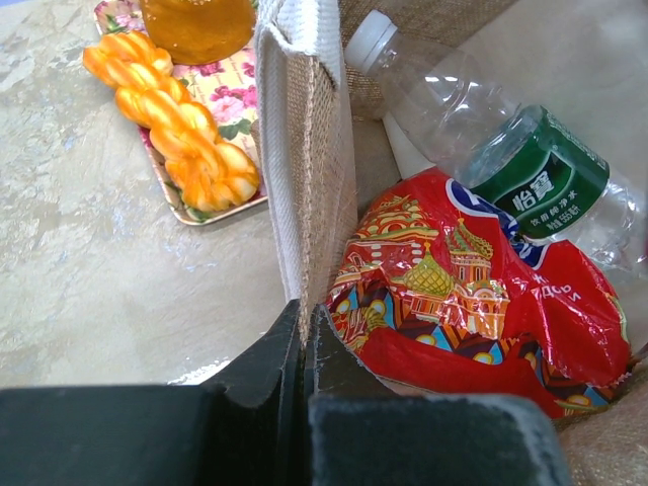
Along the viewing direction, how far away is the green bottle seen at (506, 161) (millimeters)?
222 mm.
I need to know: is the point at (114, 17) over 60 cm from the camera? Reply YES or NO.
NO.
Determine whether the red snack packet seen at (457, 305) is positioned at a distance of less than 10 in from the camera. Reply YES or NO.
YES.
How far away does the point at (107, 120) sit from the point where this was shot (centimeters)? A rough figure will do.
38 cm.
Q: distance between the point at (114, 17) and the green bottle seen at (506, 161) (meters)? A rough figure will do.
0.44 m.
